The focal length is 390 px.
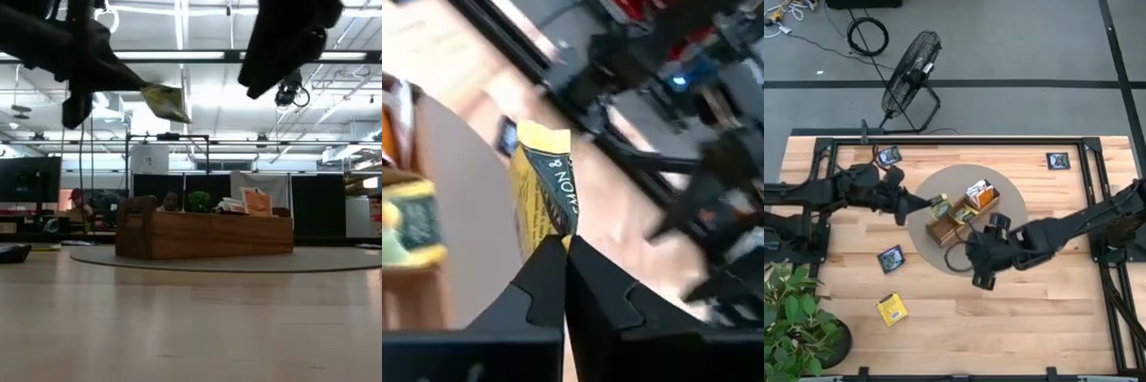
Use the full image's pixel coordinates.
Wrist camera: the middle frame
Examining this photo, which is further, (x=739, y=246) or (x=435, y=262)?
(x=739, y=246)

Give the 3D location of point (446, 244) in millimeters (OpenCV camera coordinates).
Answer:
(-112, 47, 334)

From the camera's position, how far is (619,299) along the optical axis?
2.73 inches

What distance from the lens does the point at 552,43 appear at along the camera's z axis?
0.740 m

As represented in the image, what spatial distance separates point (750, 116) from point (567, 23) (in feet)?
11.439

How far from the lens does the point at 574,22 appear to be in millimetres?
3509

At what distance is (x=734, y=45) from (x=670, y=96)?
68.5 cm

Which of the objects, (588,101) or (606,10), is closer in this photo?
(588,101)

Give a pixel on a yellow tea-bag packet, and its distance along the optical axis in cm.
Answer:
(543, 191), 12.0 cm

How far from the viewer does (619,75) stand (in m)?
0.573

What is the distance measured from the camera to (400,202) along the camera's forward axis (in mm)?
271

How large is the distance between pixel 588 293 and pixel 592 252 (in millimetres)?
18

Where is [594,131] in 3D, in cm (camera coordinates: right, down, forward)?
(3.2, -9.3, 62.1)

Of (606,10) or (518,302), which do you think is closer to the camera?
(518,302)

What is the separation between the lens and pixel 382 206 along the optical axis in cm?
26.5

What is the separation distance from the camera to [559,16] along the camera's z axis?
338.0cm

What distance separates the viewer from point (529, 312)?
0.208ft

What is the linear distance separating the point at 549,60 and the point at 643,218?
30.1 cm
